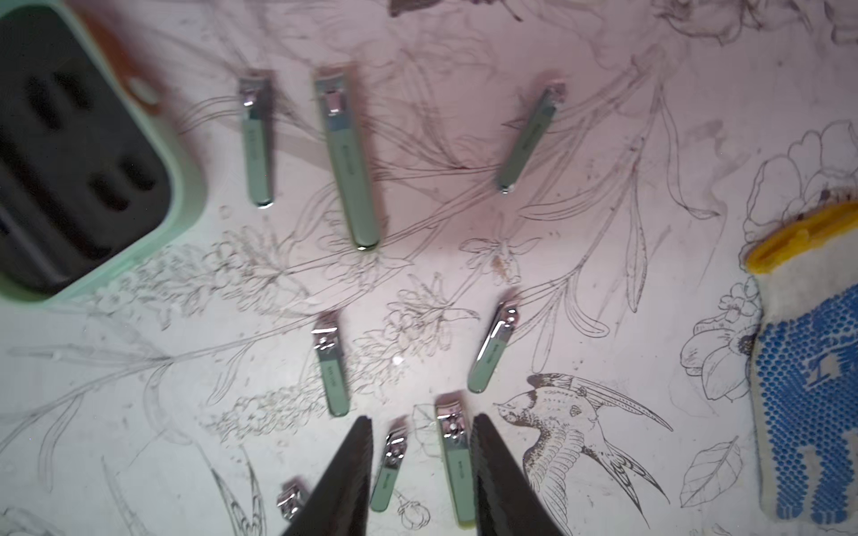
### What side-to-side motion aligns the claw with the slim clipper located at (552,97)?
Right: 6.6 centimetres.

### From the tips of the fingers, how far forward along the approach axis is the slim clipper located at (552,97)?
Approximately 11.4 centimetres.

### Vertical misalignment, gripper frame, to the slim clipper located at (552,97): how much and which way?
Up: 8.9 centimetres.

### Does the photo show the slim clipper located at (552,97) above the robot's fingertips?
Yes.

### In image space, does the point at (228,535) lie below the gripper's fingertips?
Yes.

